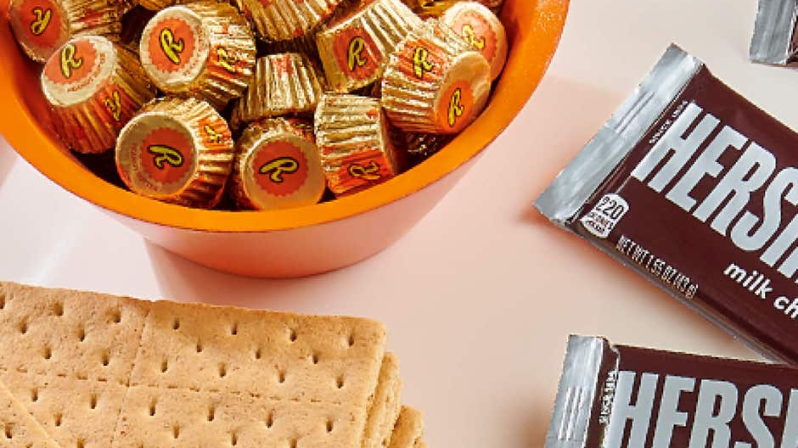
Planning a pinch grasp on the gold foil wrapper at [177, 153]: how wide is it? Reply in plain English.
3.0 centimetres, roughly.
